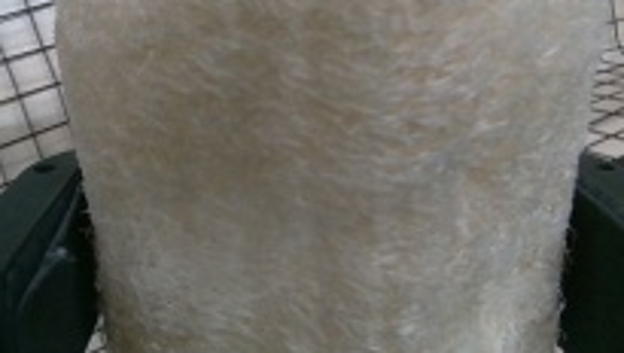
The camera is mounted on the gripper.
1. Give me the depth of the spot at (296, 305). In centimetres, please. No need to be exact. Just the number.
7
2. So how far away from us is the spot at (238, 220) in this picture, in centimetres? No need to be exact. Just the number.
7
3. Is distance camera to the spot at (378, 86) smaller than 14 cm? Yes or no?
yes
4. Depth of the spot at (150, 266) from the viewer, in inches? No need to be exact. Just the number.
3
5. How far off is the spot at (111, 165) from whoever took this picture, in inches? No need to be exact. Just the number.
3
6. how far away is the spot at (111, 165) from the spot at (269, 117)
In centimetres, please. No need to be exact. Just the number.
2
